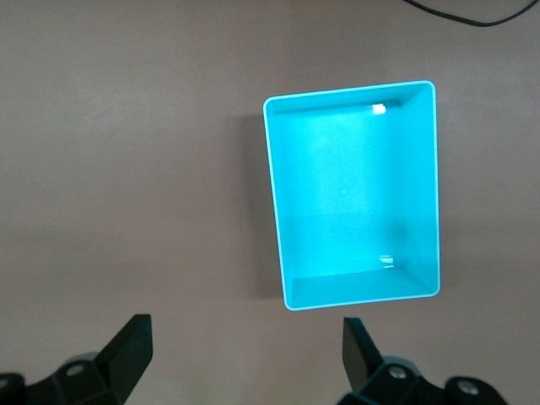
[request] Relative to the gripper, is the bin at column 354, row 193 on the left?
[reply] no
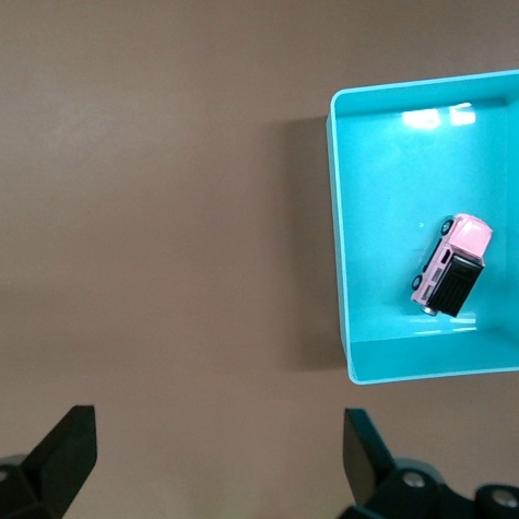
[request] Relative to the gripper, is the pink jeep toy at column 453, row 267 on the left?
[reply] no
